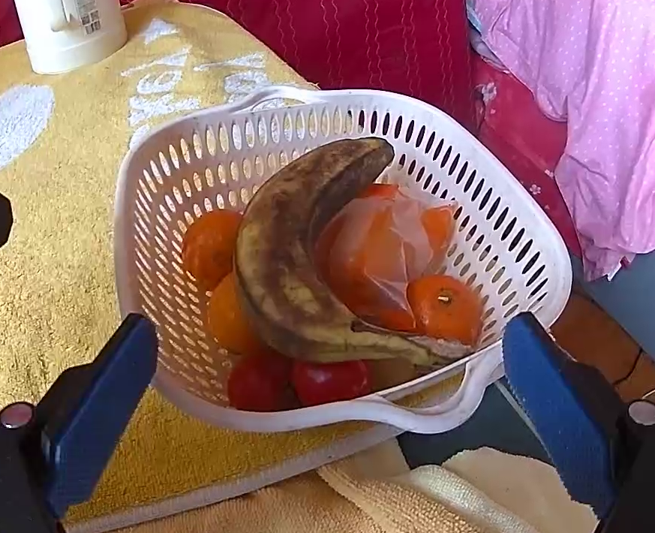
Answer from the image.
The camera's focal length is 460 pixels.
> camera to the surface at (497,480) distance pls
Answer in cm.
14.2 cm
> What distance separates the surface at (461,432) from the camera in cm?
18.9 cm
> Which lies at the greater depth: the surface at (607,201) or the surface at (257,323)?
The surface at (607,201)
> Depth estimate for the surface at (446,170), please. Answer in cm.
22.8 cm
> Is it the surface at (383,127) or the surface at (300,214) that's farther from the camera?
The surface at (383,127)
> Find the real distance, not the image one, between the surface at (300,214) and the surface at (257,323). Answer in cm.
4.7 cm
> Say how far the surface at (607,201) is from the surface at (383,127). Answer in cm.
82.4 cm
